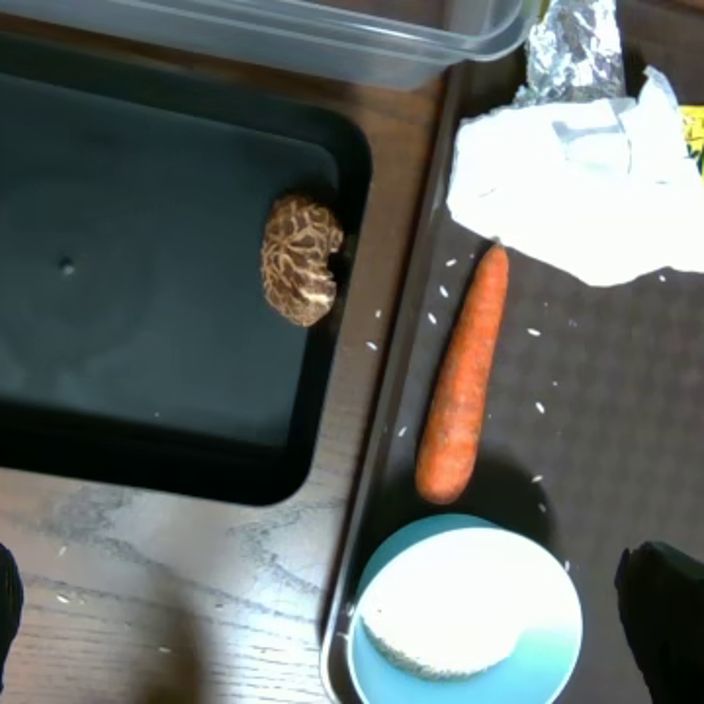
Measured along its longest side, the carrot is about 13.5 cm.
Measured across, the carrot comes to 2.4 cm.
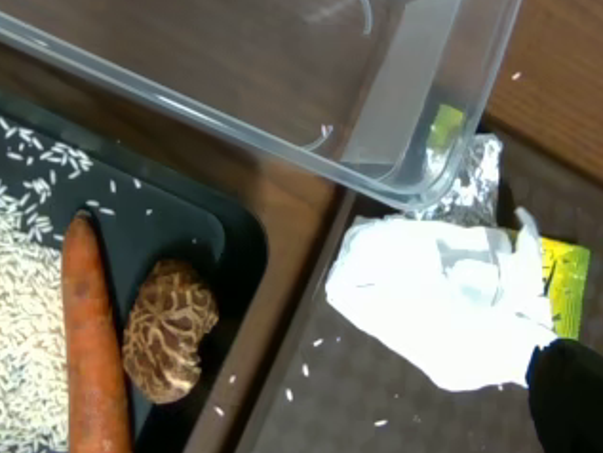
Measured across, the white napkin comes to 10.8 cm.
